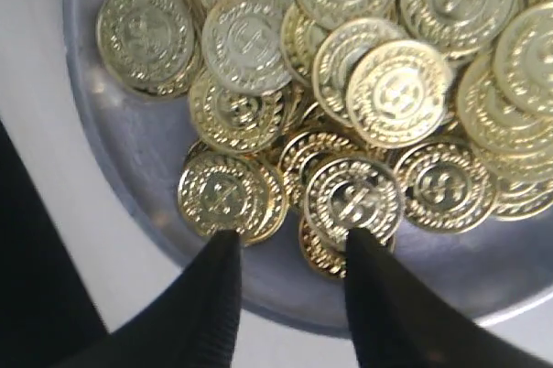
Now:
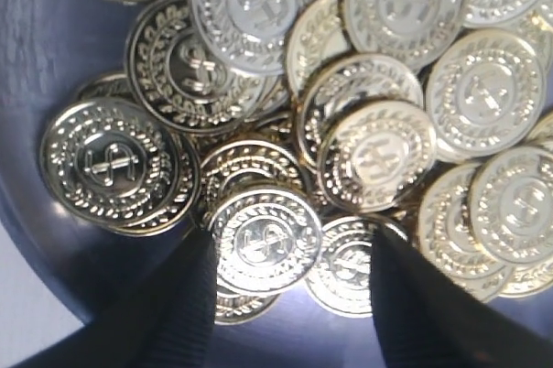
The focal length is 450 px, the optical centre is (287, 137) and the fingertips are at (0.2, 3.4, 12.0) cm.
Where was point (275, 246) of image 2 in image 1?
[363, 202]
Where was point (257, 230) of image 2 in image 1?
[342, 195]
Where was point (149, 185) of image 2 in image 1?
[251, 199]
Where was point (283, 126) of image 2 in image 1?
[318, 112]
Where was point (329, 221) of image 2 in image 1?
[396, 163]
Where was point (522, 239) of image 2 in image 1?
out of view
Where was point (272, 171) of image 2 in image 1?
[328, 147]
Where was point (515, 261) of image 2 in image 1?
out of view
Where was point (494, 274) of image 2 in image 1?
out of view
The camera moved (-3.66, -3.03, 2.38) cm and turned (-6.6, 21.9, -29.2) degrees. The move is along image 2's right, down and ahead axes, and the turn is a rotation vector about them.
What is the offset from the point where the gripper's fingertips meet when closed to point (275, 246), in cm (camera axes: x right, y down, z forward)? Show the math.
Match in image 1: (363, 202)
Lens distortion: small
Without the rotation = (363, 202) rotated by (6.6, -21.9, 29.2) degrees = (167, 137)
Disparity in y = 137 - 246 = -109 px
Pixels from centre = 137 - 137 = 0 px
Depth = (focal length * move down - pixels from centre * move ahead) / disparity = (450 * (-3.03) - 0 * 2.38) / (-109) = (-1363.5 - 0) / (-109) = -1363.5 / (-109) = 12.5 cm
Right of the camera = (x - centre x) * depth / focal length = (275 - 287) * 12.5 / 450 = -0.3 cm
Down from the camera = (y - centre y) * depth / focal length = (246 - 137) * 12.5 / 450 = 3.0 cm
Offset = (right, down, depth) - fingertips = (-0.3, 3.0, 12.5) - (0.2, 3.4, 12.0) = (-0.5, -0.4, 0.5) cm
Between the fingers? maybe
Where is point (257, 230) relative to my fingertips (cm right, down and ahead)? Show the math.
Match in image 1: (342, 195)
Lens distortion: small
Without the rotation = (342, 195) rotated by (6.6, -21.9, 29.2) degrees = (151, 121)
Disparity in y = 121 - 230 = -109 px
Pixels from centre = 121 - 137 = -16 px
Depth = (focal length * move down - pixels from centre * move ahead) / disparity = (450 * (-3.03) - (-16) * 2.38) / (-109) = (-1363.5 - (-38.08)) / (-109) = -1325.42 / (-109) = 12.2 cm
Right of the camera = (x - centre x) * depth / focal length = (257 - 287) * 12.2 / 450 = -0.8 cm
Down from the camera = (y - centre y) * depth / focal length = (230 - 137) * 12.2 / 450 = 2.5 cm
Offset = (right, down, depth) - fingertips = (-0.8, 2.5, 12.2) - (0.2, 3.4, 12.0) = (-1.0, -0.9, 0.2) cm
Between the fingers? yes
